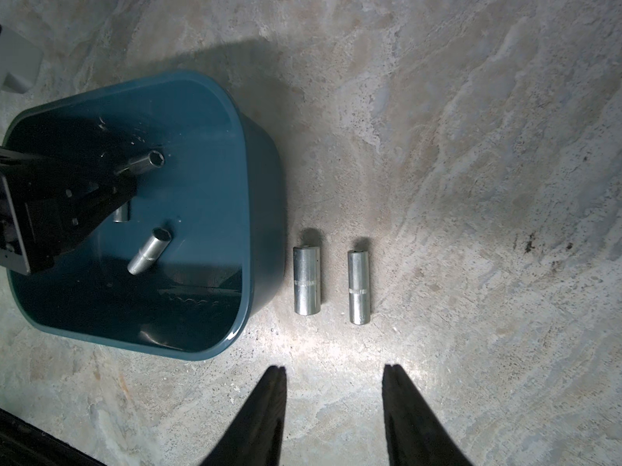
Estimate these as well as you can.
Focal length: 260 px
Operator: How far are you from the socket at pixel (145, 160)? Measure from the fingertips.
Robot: 237 millimetres.
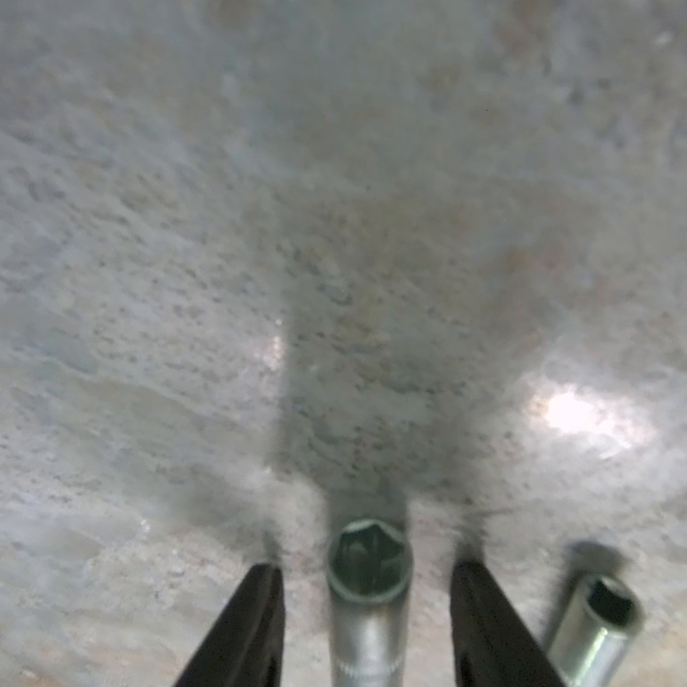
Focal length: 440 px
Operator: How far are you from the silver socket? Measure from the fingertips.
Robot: 14 millimetres.
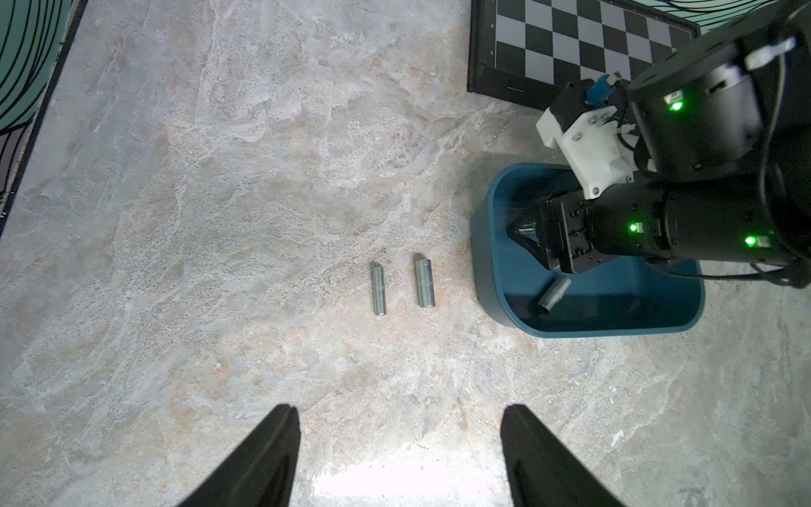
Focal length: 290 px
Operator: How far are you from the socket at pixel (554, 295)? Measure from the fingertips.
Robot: 284 millimetres.
